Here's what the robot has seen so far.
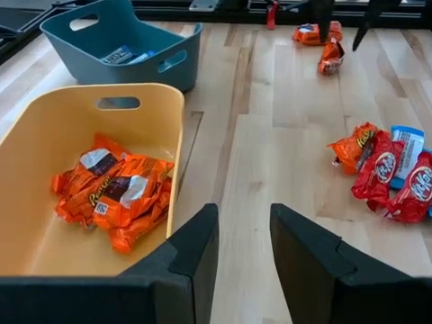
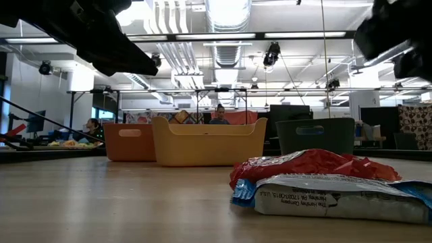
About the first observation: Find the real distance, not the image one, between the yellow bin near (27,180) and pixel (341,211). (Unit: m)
0.282 meters
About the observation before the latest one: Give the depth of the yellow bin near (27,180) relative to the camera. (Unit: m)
0.251 meters
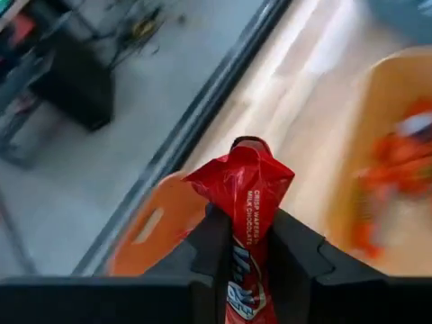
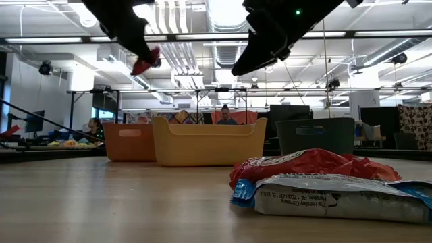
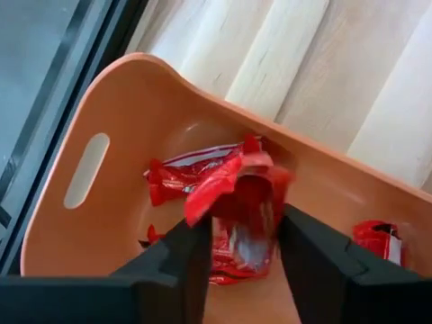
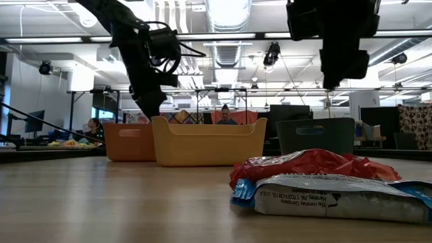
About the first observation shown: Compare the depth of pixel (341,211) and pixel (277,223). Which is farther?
Pixel (341,211)
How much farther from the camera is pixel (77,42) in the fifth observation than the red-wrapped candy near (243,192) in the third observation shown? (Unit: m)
1.269 meters
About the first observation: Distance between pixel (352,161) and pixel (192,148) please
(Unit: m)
0.169 meters
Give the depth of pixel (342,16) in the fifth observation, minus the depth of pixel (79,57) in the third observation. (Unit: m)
-2.090 meters
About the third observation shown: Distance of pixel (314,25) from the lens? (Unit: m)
0.457 meters
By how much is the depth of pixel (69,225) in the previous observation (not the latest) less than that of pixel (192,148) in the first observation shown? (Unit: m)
0.165 meters
